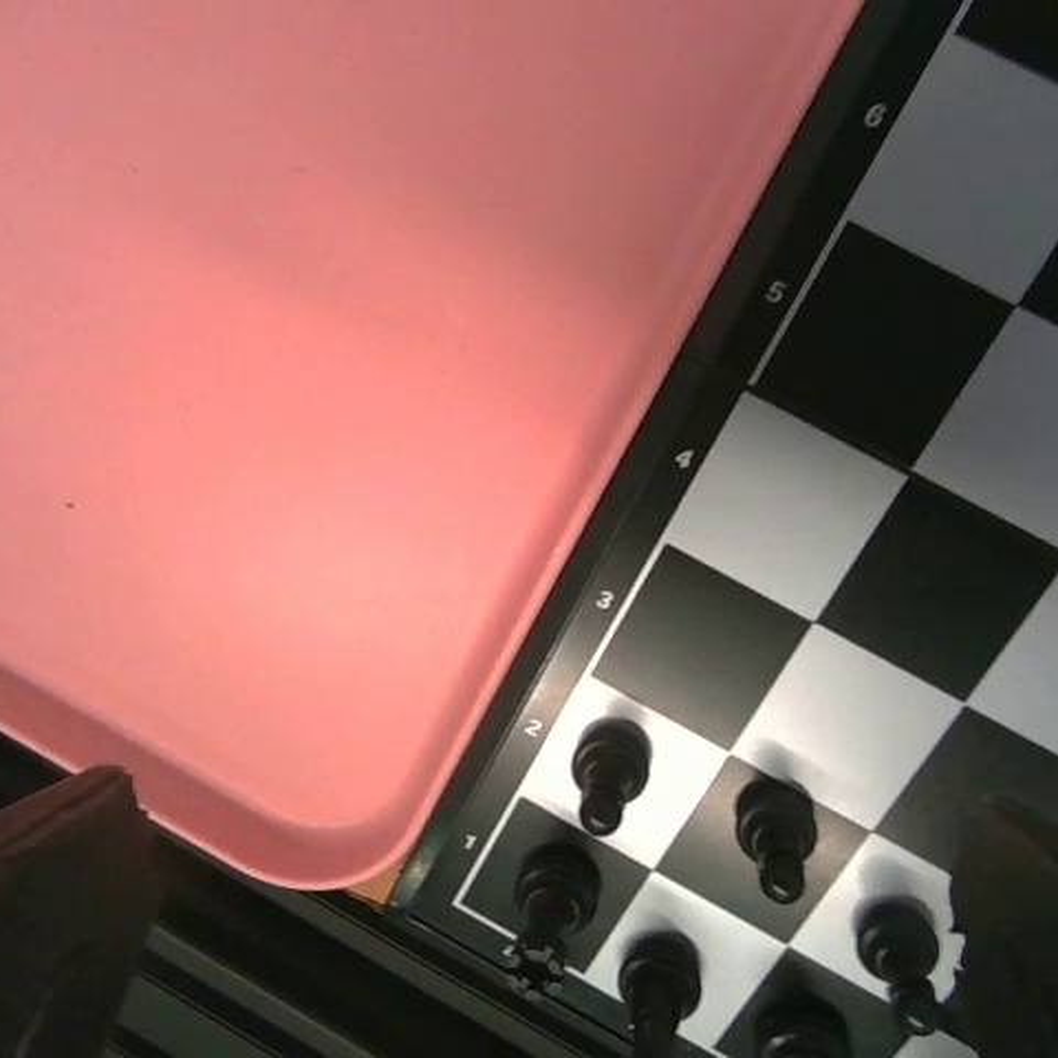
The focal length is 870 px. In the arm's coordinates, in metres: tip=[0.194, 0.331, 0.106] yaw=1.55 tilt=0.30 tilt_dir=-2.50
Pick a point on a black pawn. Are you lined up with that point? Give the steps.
Black pawn: pixel (613, 754)
Where the gripper would land: (633, 618)
Error right in the picture ≈ -0.002 m
Error up in the picture ≈ -0.026 m
Picture right, in the arm's axes = (cos(yaw), sin(yaw)) = (cos(1.55), sin(1.55)) = (0.021, 1.000)
Picture up, in the arm's axes = (-sin(yaw), cos(yaw)) = (-1.000, 0.021)
Move = error right × picture right + error up × picture up = -0.002 × (0.021, 1.000) + (-0.026) × (-1.000, 0.021) = (0.026, -0.003) m
Goal = tip + move = (0.194, 0.331) + (0.026, -0.003) = (0.220, 0.328) m
Distance to move = √(0.026² + (-0.003)²) = 0.026 m
Lined up (within 0.02 m)? 0.026 ≥ 0.02, so no
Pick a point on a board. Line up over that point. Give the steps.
Board: pixel (946, 574)
Where the gripper would land: (633, 618)
Error right in the picture ≈ 0.057 m
Error up in the picture ≈ 0.012 m
Picture right, in the arm's axes = (cos(yaw), sin(yaw)) = (cos(1.55), sin(1.55)) = (0.021, 1.000)
Picture up, in the arm's axes = (-sin(yaw), cos(yaw)) = (-1.000, 0.021)
Move = error right × picture right + error up × picture up = 0.057 × (0.021, 1.000) + 0.012 × (-1.000, 0.021) = (-0.011, 0.057) m
Goal = tip + move = (0.194, 0.331) + (-0.011, 0.057) = (0.183, 0.388) m
Distance to move = √((-0.011)² + 0.057²) = 0.058 m
Already lined up (within 0.02 m)? 0.058 ≥ 0.02, so no
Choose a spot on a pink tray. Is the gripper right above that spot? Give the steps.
Pink tray: pixel (265, 320)
Where the gripper would land: (633, 618)
Error right in the picture ≈ -0.080 m
Error up in the picture ≈ 0.057 m
Picture right, in the arm's axes = (cos(yaw), sin(yaw)) = (cos(1.55), sin(1.55)) = (0.021, 1.000)
Picture up, in the arm's axes = (-sin(yaw), cos(yaw)) = (-1.000, 0.021)
Move = error right × picture right + error up × picture up = -0.080 × (0.021, 1.000) + 0.057 × (-1.000, 0.021) = (-0.059, -0.079) m
Goal = tip + move = (0.194, 0.331) + (-0.059, -0.079) = (0.135, 0.252) m
Distance to move = √((-0.059)² + (-0.079)²) = 0.099 m
Lined up (within 0.02 m)? 0.099 ≥ 0.02, so no
